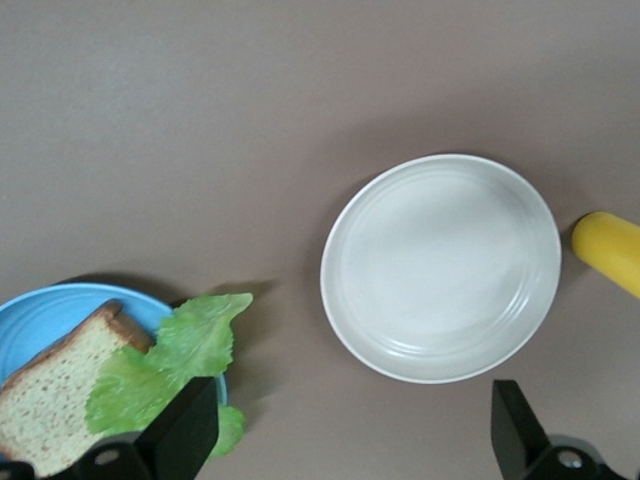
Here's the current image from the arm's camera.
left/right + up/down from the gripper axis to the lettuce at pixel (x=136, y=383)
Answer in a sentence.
Aligning the claw with the lettuce at pixel (x=136, y=383) in the gripper frame takes 18.4 cm left and 8.9 cm down.
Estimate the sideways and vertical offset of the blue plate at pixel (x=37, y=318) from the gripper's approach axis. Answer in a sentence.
It's 26.5 cm left and 4.1 cm down in the gripper's frame.
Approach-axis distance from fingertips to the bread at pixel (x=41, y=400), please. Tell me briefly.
About 19.3 cm, forward only.
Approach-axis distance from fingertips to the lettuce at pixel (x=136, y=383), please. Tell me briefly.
About 19.2 cm, forward only.
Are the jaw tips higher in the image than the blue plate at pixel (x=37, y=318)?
No.
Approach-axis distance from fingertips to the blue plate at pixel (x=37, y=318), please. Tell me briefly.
About 20.2 cm, forward only.
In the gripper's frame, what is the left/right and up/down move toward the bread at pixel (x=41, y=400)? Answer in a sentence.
The in-plane displacement from the gripper axis to the bread at pixel (x=41, y=400) amounts to 26.0 cm left and 10.4 cm down.
